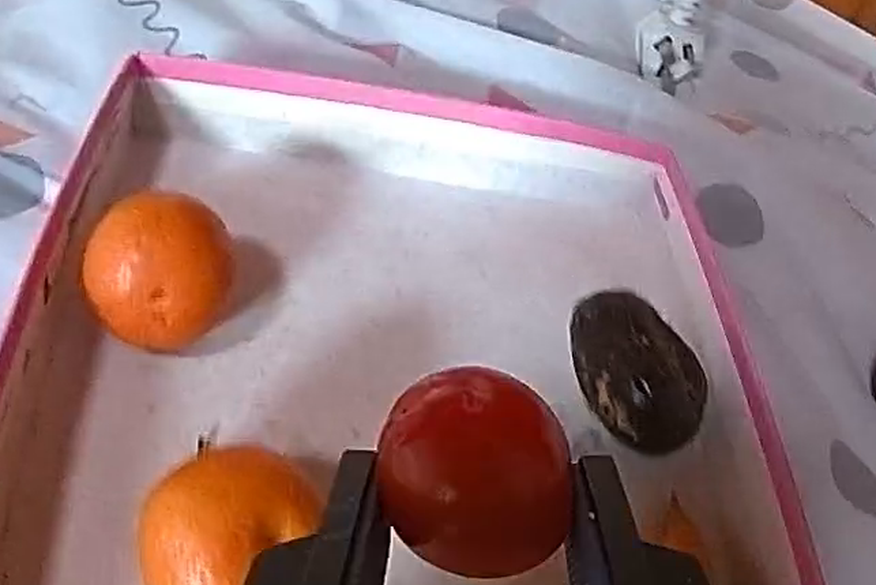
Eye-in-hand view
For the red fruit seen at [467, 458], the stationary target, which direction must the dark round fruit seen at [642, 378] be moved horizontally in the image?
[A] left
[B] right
A
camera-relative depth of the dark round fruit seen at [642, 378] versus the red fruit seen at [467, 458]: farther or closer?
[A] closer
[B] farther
B
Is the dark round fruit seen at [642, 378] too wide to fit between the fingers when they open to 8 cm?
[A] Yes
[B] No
B
